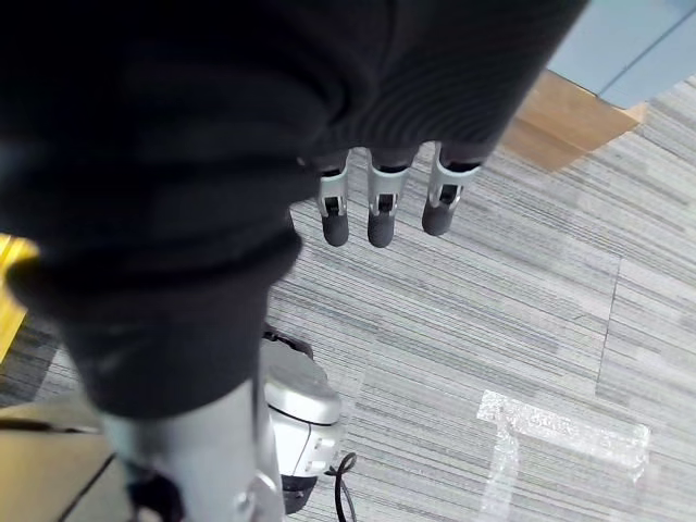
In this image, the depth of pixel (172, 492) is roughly 96 millimeters.
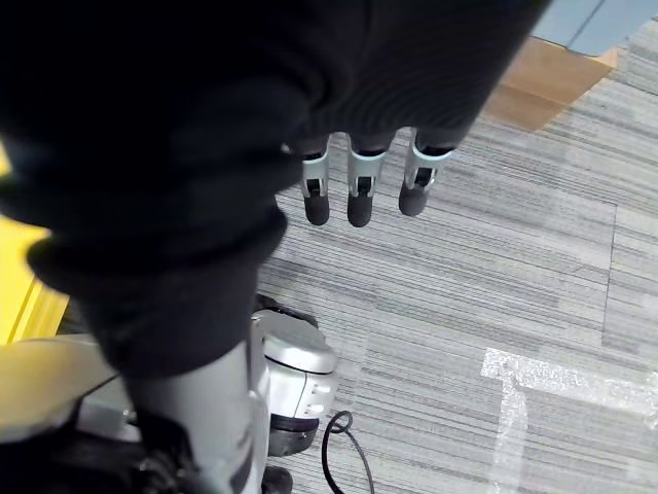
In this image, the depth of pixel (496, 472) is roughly 602 millimeters.
